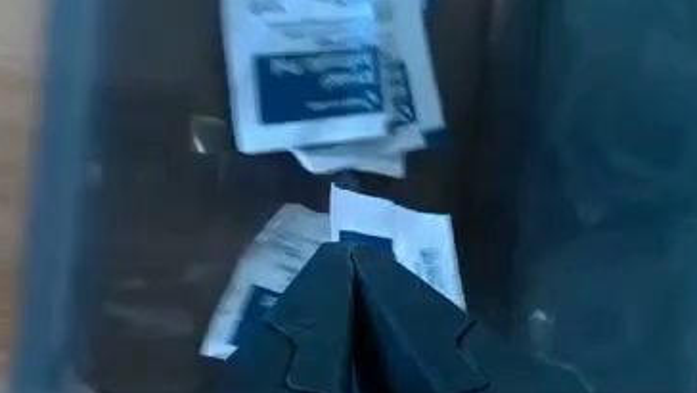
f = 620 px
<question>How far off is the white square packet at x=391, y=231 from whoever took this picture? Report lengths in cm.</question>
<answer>From the viewpoint of this photo, the white square packet at x=391, y=231 is 19.7 centimetres away.</answer>
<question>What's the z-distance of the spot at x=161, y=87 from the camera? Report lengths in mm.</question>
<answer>The spot at x=161, y=87 lies at roughly 171 millimetres from the camera.</answer>
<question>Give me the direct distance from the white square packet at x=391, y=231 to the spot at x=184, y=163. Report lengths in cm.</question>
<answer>Measured in 3D, the distance from the white square packet at x=391, y=231 to the spot at x=184, y=163 is 6.7 centimetres.</answer>
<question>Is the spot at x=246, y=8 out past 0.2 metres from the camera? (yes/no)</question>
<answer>no</answer>
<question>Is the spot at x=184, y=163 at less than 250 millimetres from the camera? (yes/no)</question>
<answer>yes</answer>
